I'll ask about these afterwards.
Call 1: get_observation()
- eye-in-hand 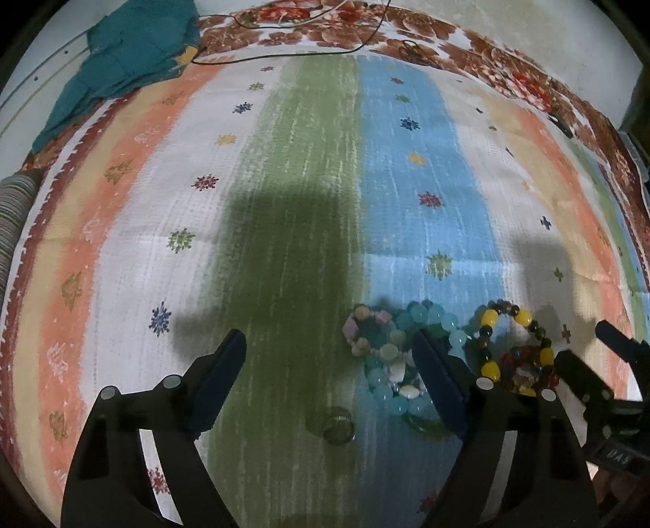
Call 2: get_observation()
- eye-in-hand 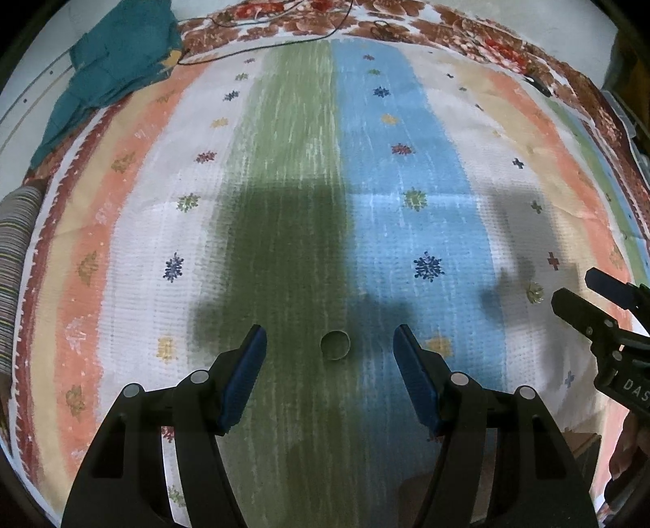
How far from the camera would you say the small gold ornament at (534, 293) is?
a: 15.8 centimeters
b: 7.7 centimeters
a
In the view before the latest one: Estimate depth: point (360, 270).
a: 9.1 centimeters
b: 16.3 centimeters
b
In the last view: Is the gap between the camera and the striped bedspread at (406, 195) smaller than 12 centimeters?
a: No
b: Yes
a
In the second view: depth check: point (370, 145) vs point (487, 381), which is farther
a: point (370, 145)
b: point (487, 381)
a
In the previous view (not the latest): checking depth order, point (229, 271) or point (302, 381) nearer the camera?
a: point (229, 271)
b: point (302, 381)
b
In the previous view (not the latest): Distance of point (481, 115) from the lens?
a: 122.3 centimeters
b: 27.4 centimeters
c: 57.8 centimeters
b
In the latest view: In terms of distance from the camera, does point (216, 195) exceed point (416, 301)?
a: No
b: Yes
b
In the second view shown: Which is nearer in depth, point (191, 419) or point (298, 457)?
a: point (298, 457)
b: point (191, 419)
b
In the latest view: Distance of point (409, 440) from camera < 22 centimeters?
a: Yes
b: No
a
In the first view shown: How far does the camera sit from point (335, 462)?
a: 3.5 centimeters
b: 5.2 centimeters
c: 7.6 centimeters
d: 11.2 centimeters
d
